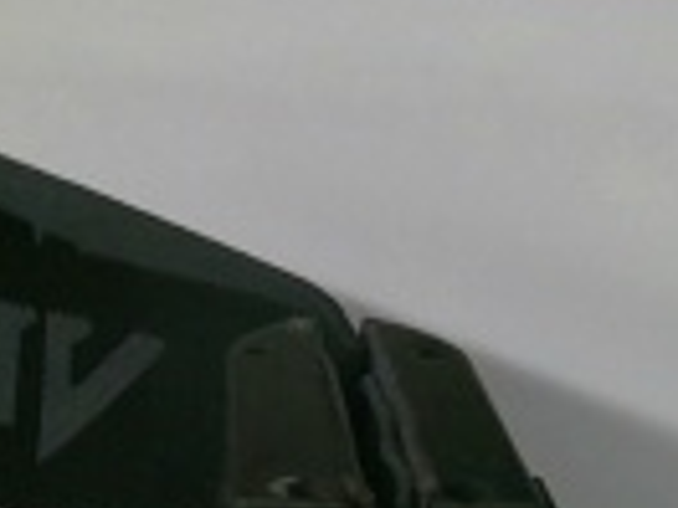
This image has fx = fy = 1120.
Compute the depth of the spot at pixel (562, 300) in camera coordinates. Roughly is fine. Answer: It's roughly 24 cm from the lens.
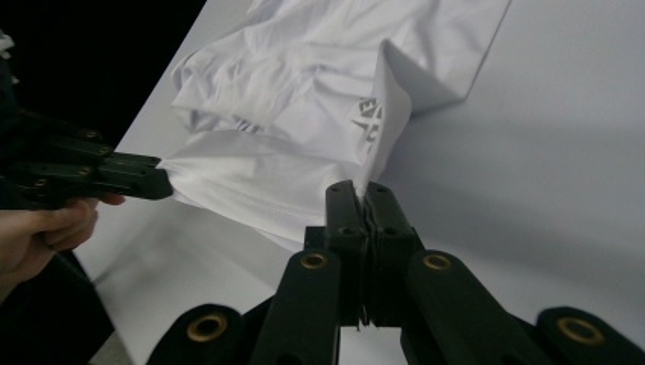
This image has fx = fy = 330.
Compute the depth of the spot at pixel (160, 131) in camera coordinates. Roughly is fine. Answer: It's roughly 48 cm from the lens.
